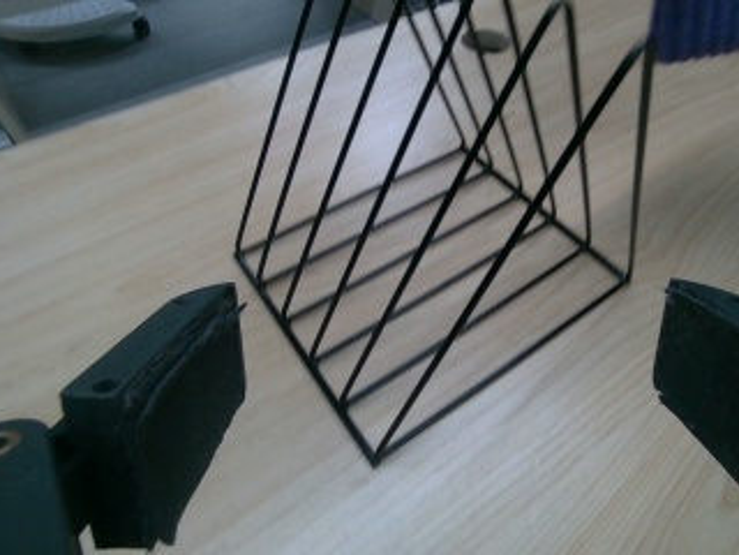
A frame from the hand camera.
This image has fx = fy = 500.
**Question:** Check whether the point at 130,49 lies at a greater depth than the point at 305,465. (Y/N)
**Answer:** Y

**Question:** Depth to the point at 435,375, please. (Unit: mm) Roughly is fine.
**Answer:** Along the camera's viewing axis, the point at 435,375 is 266 mm out.

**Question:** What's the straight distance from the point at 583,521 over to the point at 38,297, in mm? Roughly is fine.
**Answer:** Taking depth into account, the point at 583,521 and the point at 38,297 are 319 mm apart.

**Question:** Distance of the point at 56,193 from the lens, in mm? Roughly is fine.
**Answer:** Measured from the camera, the point at 56,193 is 359 mm away.

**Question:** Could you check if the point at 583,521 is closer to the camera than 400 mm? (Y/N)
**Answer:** Y

